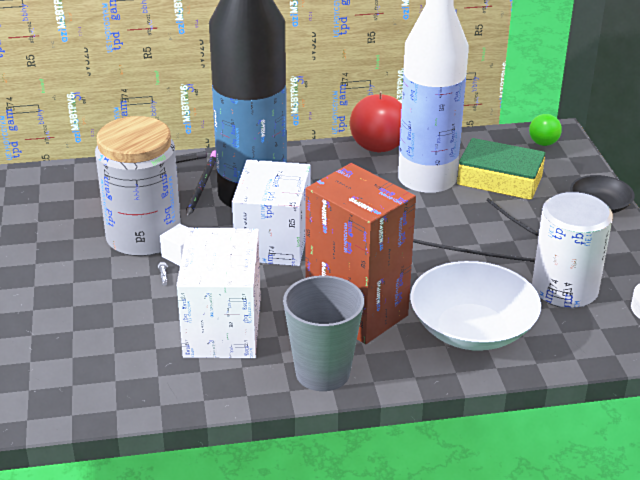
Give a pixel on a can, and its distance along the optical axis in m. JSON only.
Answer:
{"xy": [571, 249], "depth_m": 1.220}

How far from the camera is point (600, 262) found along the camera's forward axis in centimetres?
124.3

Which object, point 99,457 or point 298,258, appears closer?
point 99,457

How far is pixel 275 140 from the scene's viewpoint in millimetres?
1379

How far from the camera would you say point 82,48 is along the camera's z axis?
1.800 m

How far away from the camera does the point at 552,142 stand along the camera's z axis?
153.9cm

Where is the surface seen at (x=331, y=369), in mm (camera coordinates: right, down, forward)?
(11, 128, 1138)

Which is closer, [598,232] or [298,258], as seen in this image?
[598,232]

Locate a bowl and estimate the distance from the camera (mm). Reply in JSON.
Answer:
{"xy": [475, 304], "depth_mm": 1268}

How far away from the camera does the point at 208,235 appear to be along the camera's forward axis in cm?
121.5

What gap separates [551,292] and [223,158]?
0.423 m

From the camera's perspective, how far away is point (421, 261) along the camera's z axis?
1340 millimetres

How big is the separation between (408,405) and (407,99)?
0.423 m

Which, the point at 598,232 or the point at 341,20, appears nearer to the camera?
the point at 598,232

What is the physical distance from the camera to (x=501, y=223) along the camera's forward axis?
1.404 m

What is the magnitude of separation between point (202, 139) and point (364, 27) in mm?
328

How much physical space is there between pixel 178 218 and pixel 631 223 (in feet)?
1.802

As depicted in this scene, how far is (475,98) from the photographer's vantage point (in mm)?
1973

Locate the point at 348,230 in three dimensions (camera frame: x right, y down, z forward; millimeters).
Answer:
(29, -10, 1156)
